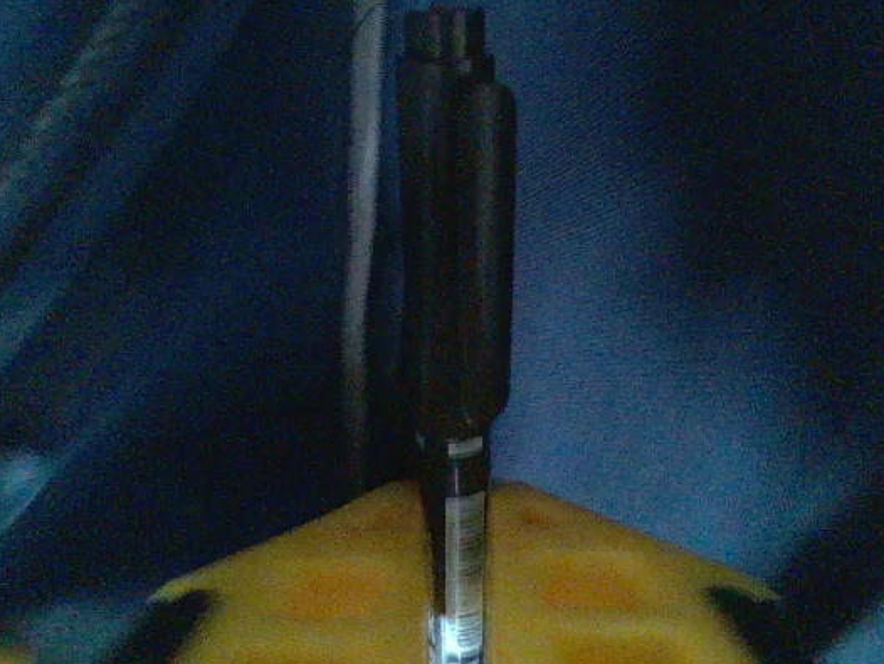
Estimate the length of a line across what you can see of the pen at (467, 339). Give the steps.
Actual size ≈ 1.2 cm
Edges: (407, 339), (510, 339)
Size in pixels = 510 - 407 = 103 px
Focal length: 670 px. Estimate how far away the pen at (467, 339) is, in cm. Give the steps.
Distance from the camera = focal length * actual size / size in pixels = 670 * 1.2 / 103 = 7.8 cm
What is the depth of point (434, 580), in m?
0.084
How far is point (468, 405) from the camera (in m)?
0.079
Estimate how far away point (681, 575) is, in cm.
6.4
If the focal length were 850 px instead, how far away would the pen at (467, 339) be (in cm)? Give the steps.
Distance from the camera = focal length * actual size / size in pixels = 850 * 1.2 / 103 = 9.9 cm
